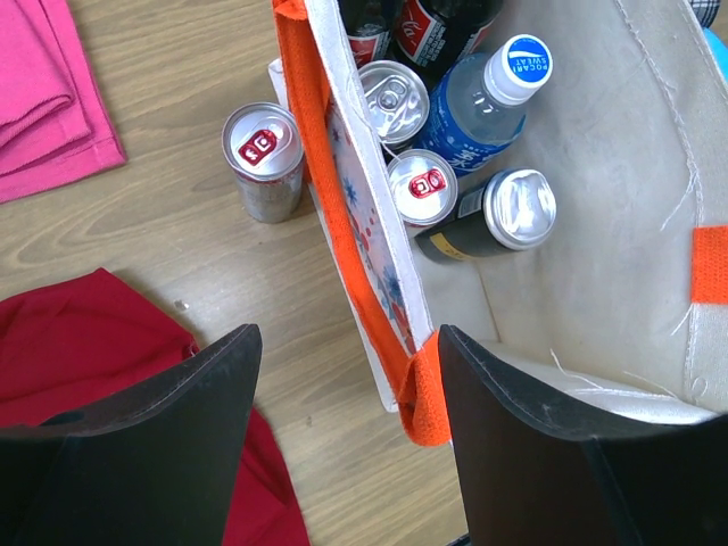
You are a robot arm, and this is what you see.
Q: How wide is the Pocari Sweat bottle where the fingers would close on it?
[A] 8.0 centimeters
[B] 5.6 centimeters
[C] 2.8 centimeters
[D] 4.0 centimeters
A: B
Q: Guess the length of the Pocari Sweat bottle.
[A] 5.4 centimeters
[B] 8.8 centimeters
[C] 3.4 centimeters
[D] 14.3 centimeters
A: B
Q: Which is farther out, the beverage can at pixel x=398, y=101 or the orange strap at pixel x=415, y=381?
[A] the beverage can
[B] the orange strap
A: A
